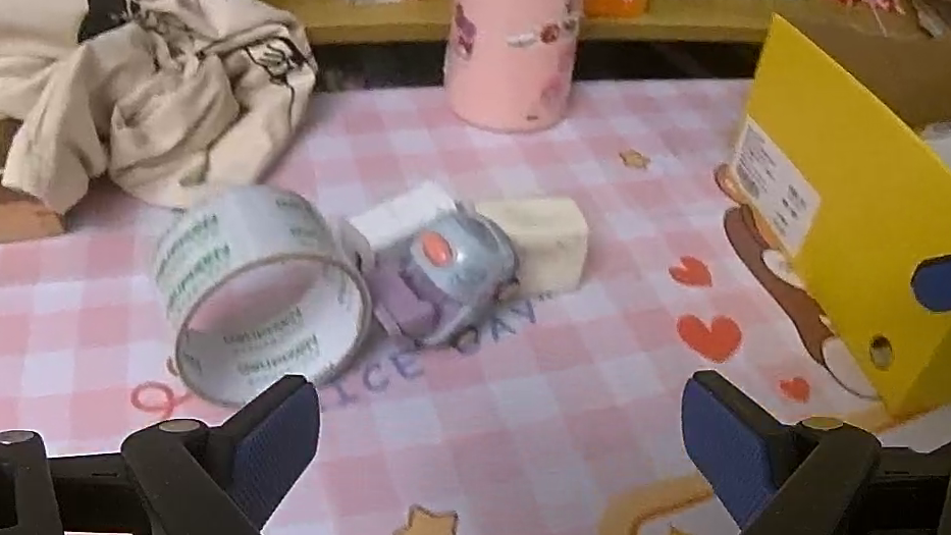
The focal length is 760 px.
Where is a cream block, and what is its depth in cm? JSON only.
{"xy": [537, 227], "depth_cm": 36.4}
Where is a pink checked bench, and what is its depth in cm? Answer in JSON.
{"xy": [22, 377], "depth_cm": 28.9}
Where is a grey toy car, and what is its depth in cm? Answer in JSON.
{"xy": [445, 270], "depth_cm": 31.8}
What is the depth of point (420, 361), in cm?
33.8
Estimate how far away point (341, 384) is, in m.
0.32
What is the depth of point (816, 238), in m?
0.40
